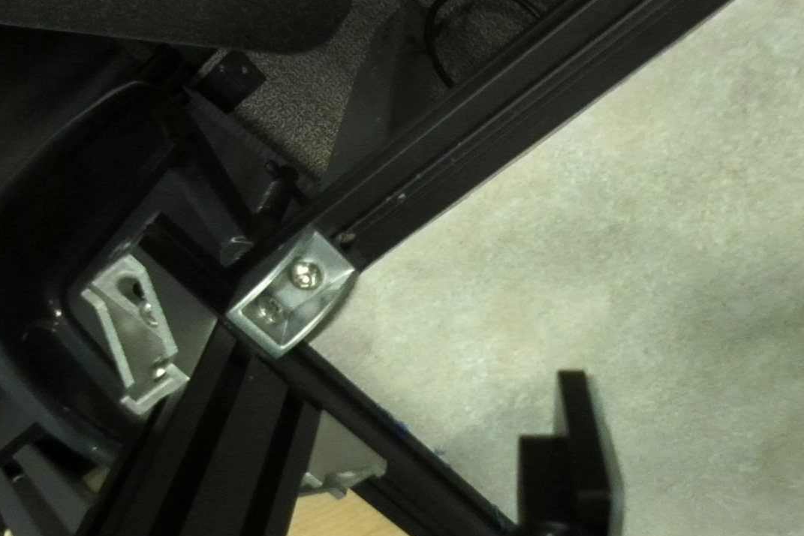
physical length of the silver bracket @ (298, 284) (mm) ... 34
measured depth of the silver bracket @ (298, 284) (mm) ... 226
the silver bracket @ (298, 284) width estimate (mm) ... 23
